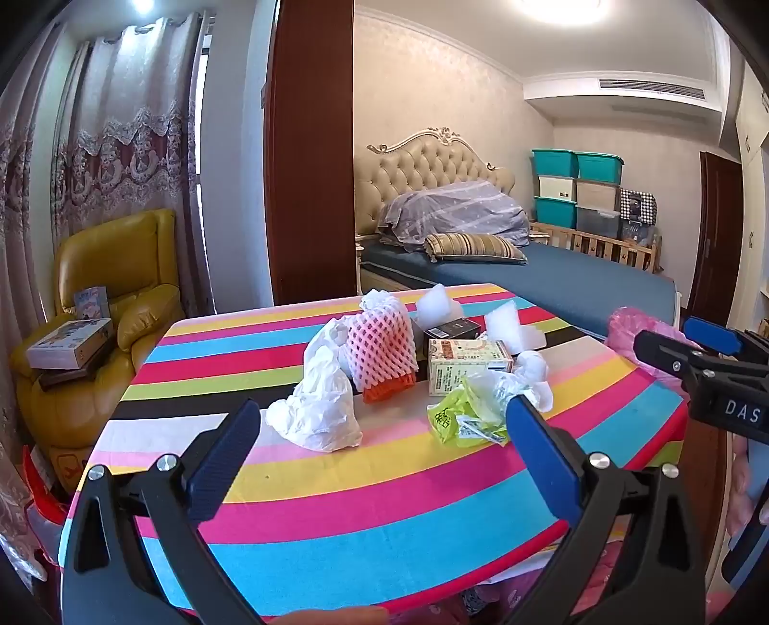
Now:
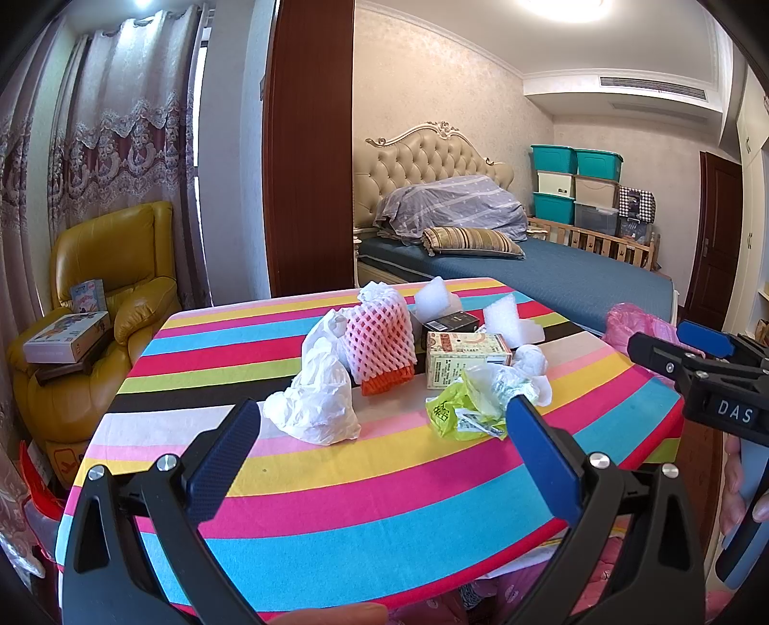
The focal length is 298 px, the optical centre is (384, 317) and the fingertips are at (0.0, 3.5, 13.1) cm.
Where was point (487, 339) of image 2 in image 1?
[488, 345]
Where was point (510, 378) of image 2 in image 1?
[511, 384]
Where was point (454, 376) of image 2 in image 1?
[455, 383]
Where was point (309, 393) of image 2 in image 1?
[311, 401]
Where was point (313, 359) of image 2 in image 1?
[315, 367]
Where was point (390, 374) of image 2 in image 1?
[392, 381]
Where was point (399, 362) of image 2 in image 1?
[400, 369]
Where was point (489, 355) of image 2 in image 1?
[490, 362]
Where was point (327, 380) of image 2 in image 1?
[329, 388]
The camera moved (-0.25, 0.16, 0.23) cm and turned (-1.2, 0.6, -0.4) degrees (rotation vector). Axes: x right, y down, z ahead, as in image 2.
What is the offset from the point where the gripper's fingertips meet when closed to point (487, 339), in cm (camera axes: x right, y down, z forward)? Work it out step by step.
In image 1: (488, 345)
Lens distortion: small
With the camera's turn undone = (488, 345) rotated by (1.2, -0.6, 0.4) degrees = (484, 339)
Parallax in x = 484 − 487 = -3 px, too small to triangulate
Depth by eye ≈ 35.0 cm
Right of the camera ≈ 12.6 cm
Down from the camera ≈ 2.7 cm
From the fingertips = (right, down, depth) − fingertips = (12.6, 2.7, 35.0) − (0.0, 3.5, 13.1) = (12.6, -0.8, 21.9) cm
Between the fingers? no
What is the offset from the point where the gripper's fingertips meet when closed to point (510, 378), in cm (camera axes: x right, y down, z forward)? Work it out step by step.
In image 1: (511, 384)
Lens distortion: small
With the camera's turn undone = (511, 384) rotated by (1.2, -0.6, 0.4) degrees = (506, 378)
Parallax in x = 506 − 510 = -4 px, too small to triangulate
Depth by eye ≈ 26.8 cm
Right of the camera ≈ 12.2 cm
Down from the camera ≈ 6.0 cm
From the fingertips = (right, down, depth) − fingertips = (12.2, 6.0, 26.8) − (0.0, 3.5, 13.1) = (12.2, 2.5, 13.7) cm
Between the fingers? no
